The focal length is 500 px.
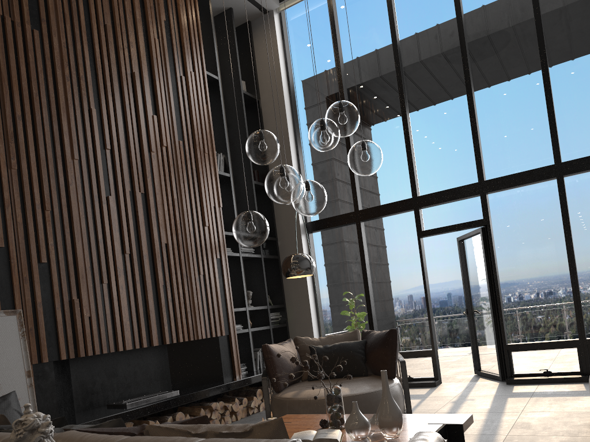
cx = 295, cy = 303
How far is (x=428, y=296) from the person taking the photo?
6.74 meters

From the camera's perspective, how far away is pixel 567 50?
582cm

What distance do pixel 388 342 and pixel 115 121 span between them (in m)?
3.55

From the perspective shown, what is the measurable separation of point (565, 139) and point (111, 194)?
16.8 feet

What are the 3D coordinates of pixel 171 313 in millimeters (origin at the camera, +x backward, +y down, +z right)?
(-5444, 112, -1328)

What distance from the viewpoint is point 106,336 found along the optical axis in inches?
186

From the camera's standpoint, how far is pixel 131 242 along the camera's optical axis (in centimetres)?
508

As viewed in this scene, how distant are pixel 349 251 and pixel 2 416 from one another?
5567 millimetres

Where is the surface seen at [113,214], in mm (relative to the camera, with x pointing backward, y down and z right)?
(-4924, -866, -1775)

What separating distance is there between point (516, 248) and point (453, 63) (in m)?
2.54

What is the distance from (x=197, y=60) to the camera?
6.34 m

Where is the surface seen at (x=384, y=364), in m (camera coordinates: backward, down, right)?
(-5.09, 0.62, 0.90)

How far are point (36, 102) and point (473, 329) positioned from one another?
232 inches

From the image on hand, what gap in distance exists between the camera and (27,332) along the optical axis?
4085 millimetres

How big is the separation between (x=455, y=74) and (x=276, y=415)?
16.0ft

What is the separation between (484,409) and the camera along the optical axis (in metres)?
4.93

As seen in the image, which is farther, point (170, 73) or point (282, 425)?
point (170, 73)

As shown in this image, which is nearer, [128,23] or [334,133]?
[334,133]

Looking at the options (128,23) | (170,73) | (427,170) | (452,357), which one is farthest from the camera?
(452,357)

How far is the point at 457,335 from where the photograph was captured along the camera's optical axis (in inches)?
439

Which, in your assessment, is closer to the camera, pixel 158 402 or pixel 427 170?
pixel 158 402

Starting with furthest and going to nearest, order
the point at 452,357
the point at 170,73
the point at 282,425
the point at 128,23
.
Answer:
the point at 452,357 > the point at 170,73 > the point at 128,23 > the point at 282,425

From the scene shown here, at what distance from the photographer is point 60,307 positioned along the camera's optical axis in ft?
14.3
